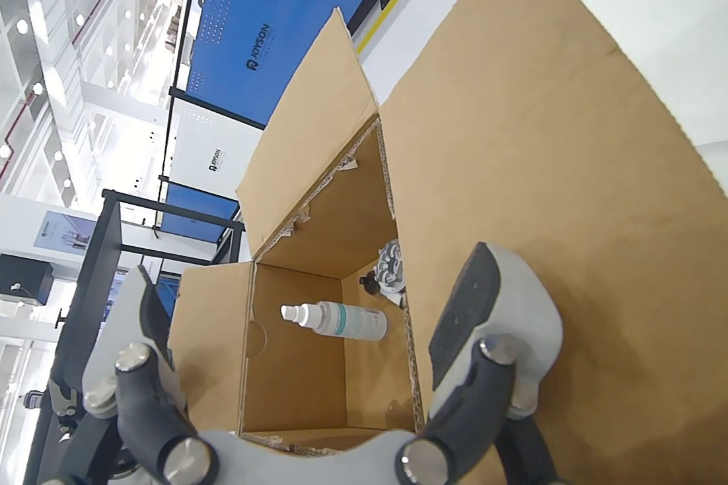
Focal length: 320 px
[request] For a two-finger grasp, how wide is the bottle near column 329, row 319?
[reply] 0.036 m
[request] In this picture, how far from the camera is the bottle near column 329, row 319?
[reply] 0.357 m
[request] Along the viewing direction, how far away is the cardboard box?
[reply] 0.133 m
